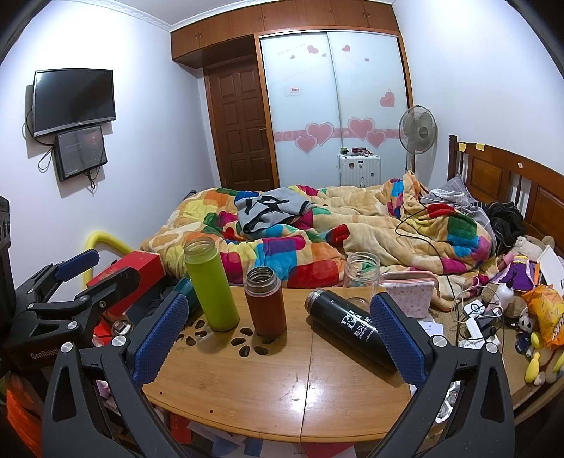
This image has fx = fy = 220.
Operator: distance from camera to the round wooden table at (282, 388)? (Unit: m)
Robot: Around 0.268m
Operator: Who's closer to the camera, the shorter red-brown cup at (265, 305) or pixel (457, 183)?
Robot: The shorter red-brown cup at (265, 305)
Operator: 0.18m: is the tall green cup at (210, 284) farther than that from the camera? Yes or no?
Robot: Yes
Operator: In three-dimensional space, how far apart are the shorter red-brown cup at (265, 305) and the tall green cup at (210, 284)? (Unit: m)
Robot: Around 0.096m
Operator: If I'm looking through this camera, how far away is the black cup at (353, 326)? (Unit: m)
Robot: Around 0.300m
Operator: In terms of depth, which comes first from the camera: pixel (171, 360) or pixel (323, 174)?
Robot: Pixel (171, 360)
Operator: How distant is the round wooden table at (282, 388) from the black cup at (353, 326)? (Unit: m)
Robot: Around 0.144m
